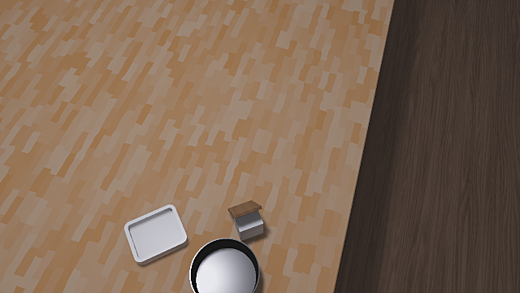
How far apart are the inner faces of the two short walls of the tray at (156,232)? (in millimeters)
79
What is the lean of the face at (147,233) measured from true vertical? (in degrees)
90
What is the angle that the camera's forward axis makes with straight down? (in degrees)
30
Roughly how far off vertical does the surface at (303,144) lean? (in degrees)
90
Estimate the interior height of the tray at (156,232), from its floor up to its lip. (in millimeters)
13
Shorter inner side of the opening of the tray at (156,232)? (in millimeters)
63
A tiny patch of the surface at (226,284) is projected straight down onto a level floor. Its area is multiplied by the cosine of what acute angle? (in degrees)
0
